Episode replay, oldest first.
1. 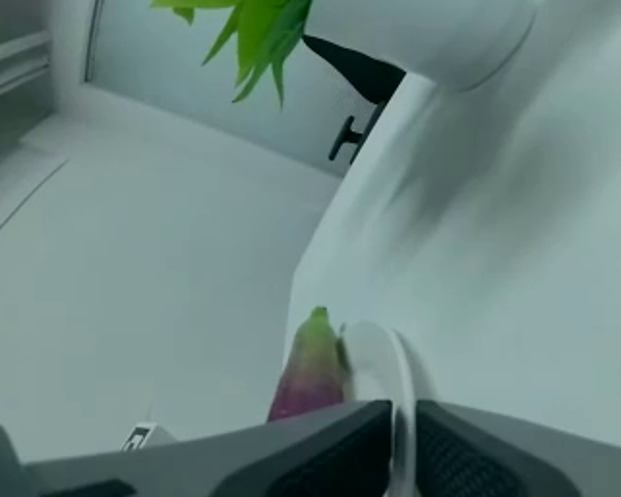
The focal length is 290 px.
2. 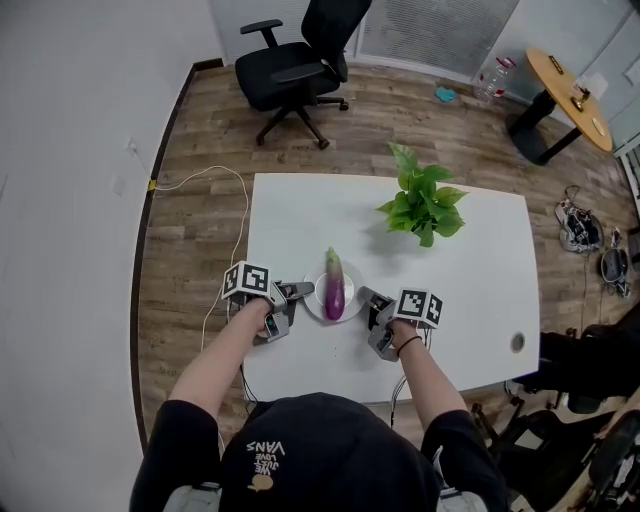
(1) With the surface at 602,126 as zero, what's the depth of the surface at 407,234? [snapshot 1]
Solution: The surface at 407,234 sits 10.4 cm further back.
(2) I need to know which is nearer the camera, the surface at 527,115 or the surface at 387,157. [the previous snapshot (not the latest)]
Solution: Should be the surface at 527,115.
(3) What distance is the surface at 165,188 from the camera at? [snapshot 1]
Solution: I'd estimate 184.4 cm.
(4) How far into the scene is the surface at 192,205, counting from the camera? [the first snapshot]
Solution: It's 183.4 cm away.
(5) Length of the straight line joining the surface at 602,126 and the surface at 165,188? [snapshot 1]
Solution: approx 207.3 cm
